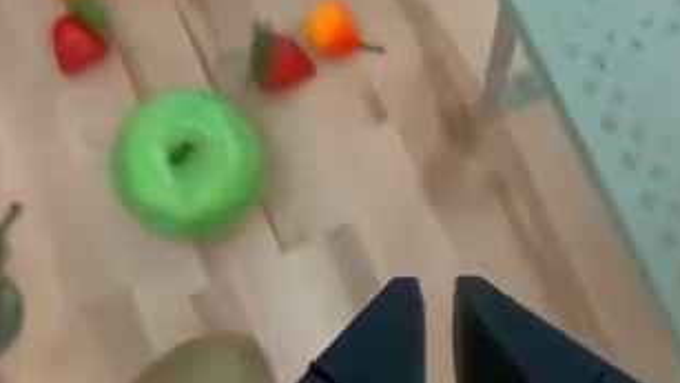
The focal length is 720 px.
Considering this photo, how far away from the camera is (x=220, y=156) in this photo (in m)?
0.356

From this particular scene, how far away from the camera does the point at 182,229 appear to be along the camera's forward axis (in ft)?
1.189

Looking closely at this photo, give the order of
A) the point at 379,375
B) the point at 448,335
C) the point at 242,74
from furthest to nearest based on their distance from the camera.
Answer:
the point at 242,74
the point at 448,335
the point at 379,375

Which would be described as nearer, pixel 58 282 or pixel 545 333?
pixel 545 333

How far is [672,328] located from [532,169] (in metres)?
0.160

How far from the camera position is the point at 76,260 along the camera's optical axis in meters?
0.421

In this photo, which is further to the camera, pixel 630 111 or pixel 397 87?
pixel 397 87

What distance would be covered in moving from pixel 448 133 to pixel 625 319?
0.141 m

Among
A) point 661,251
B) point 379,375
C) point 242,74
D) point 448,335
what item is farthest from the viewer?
point 242,74

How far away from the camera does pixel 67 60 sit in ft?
1.388

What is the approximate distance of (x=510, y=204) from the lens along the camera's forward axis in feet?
1.315

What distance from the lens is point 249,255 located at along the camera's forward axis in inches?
16.20

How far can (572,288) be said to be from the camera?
389mm

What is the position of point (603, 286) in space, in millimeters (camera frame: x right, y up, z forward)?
(145, -52, 388)

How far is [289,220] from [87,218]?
0.117 metres

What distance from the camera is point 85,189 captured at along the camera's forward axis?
16.84 inches

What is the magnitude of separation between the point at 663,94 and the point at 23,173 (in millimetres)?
350

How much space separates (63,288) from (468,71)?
263 mm

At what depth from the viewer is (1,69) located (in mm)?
446

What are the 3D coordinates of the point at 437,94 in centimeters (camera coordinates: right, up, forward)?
(5.7, 5.6, 41.5)

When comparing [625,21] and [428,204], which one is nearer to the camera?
[625,21]

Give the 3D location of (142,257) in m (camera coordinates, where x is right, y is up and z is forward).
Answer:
(-0.111, -0.038, 0.417)

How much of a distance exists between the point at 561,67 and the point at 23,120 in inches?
12.54
